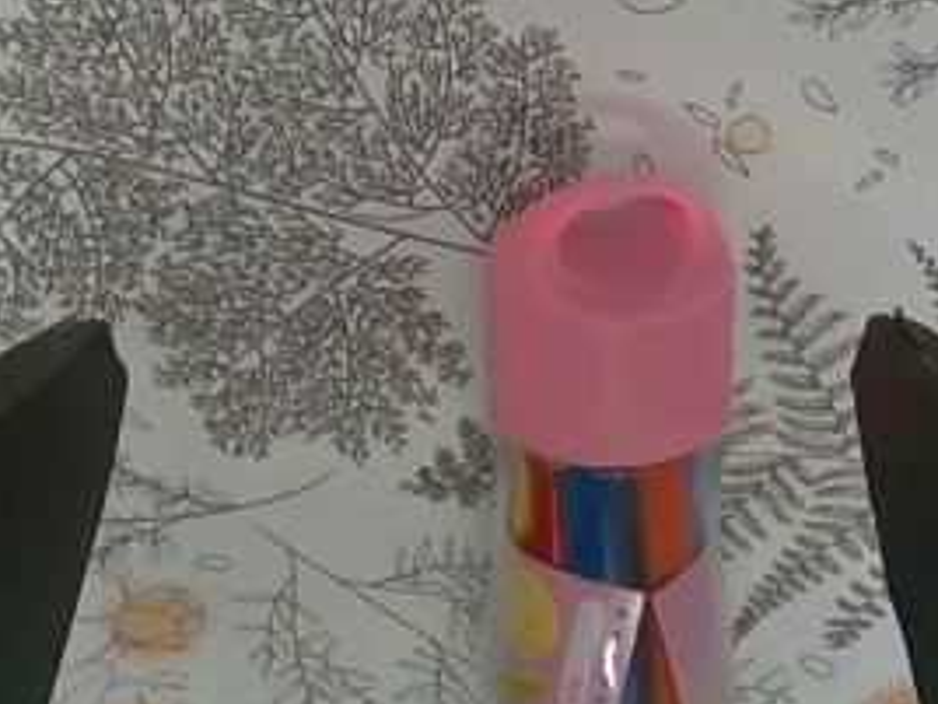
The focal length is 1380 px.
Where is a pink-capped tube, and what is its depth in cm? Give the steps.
Location: (610, 698)
Endpoints: (502, 521), (719, 521)
Span in the image = 719 - 502 = 217 px
True span: about 3.8 cm
Distance from the camera = focal length * true span / span in the image = 1380 * 3.8 / 217 = 24.2 cm
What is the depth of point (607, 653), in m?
0.24
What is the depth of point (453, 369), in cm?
26.7
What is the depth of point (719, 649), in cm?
25.5
